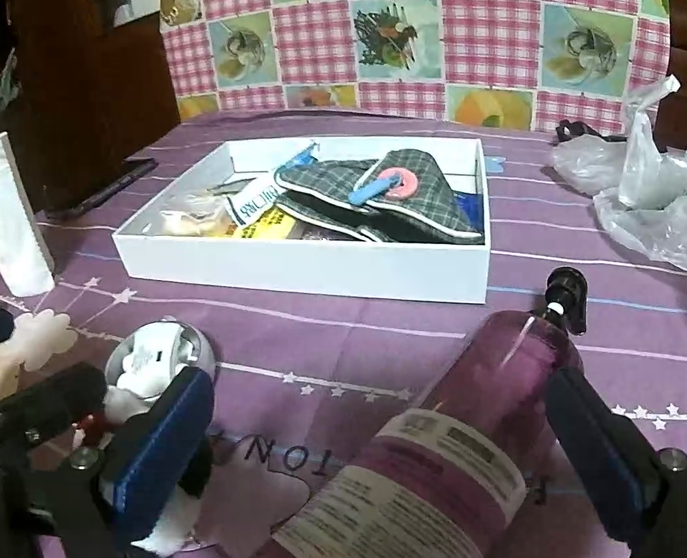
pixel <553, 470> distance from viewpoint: 14.6 centimeters
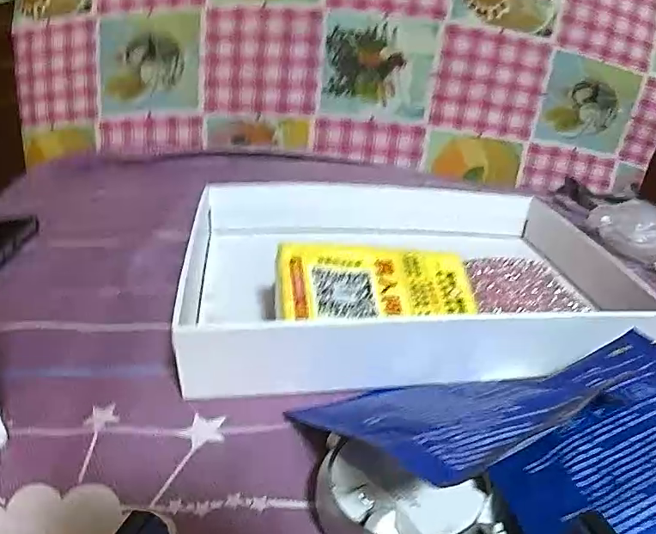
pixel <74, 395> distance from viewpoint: 22.7 centimeters
